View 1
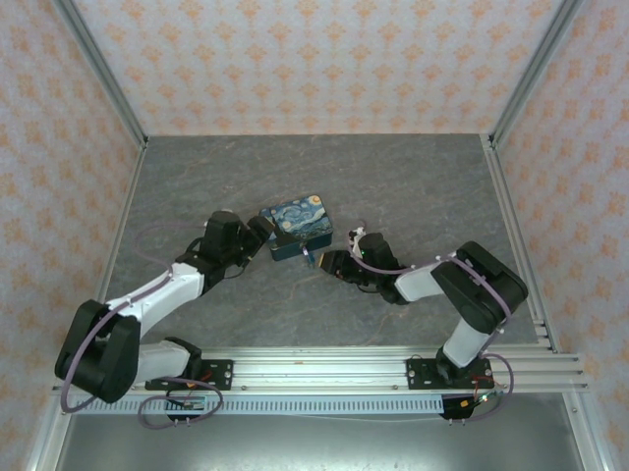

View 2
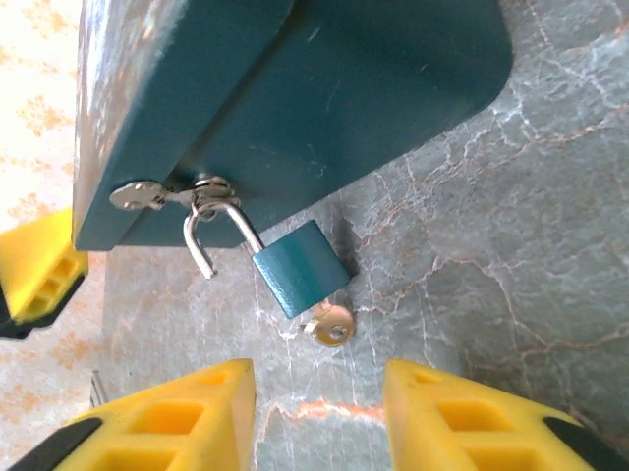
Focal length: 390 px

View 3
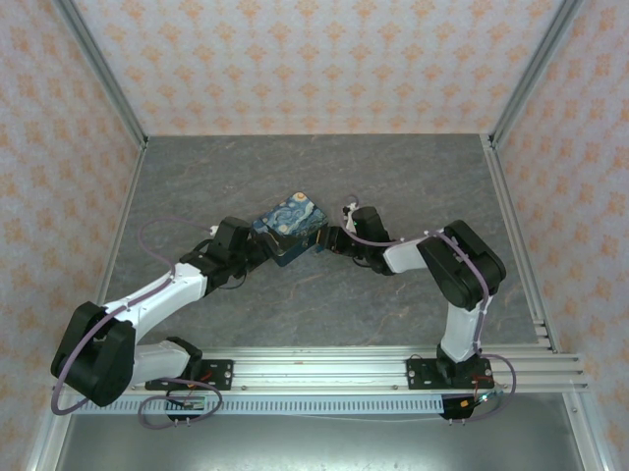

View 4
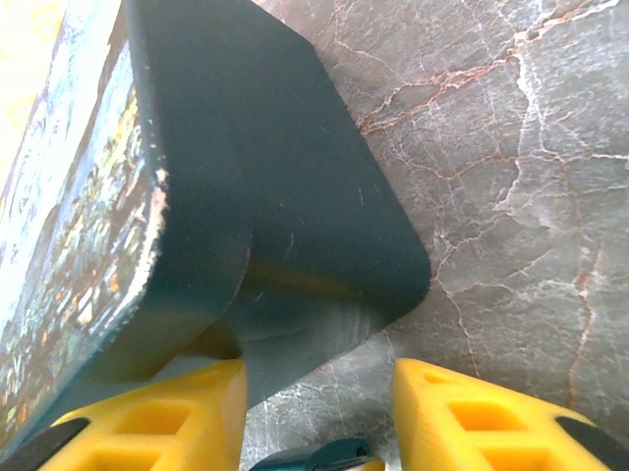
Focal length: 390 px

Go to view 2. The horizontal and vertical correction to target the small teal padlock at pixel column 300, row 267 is 1 cm left and 1 cm up.
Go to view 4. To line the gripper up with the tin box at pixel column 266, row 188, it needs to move 1 cm left.
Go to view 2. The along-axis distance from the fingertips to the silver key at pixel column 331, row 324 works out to 3 cm.
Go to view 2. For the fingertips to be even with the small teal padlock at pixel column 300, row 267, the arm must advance 3 cm.
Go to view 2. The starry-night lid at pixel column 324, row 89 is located 7 cm from the end effector's fingertips.
